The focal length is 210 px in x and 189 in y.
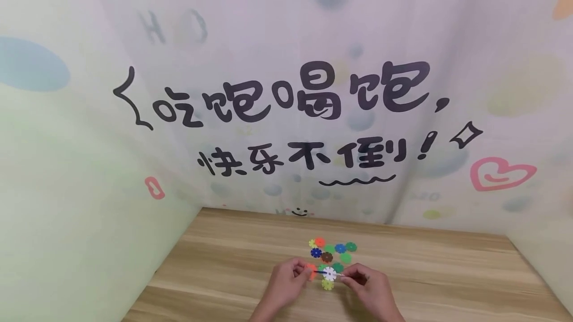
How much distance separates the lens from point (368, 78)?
41.1 centimetres

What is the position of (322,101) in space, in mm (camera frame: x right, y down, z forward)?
(76, -142, 459)

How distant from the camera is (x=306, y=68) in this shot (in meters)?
0.43

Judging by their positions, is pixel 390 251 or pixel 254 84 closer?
pixel 254 84

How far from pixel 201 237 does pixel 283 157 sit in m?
0.41

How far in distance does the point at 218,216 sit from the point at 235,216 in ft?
0.22

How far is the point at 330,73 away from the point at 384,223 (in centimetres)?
55.7

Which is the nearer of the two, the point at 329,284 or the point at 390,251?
the point at 329,284

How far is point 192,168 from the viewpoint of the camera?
0.64 m

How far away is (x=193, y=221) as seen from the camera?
76.6cm

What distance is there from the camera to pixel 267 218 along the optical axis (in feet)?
2.48

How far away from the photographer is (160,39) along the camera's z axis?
1.350ft

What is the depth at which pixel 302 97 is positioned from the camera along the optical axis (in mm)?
466

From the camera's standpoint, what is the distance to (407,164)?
0.54m

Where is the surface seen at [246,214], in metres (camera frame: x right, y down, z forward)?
(-0.149, 0.218, 0.781)

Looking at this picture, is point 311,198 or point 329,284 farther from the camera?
point 311,198

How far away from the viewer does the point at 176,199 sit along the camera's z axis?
0.68 meters

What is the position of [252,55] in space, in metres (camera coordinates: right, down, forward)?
(-0.069, -0.227, 0.418)

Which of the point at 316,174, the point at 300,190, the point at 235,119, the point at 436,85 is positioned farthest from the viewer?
the point at 300,190

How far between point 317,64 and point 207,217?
0.67m

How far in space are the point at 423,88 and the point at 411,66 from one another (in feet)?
0.18

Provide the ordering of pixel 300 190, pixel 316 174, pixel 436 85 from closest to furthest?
1. pixel 436 85
2. pixel 316 174
3. pixel 300 190

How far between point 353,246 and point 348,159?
304 millimetres
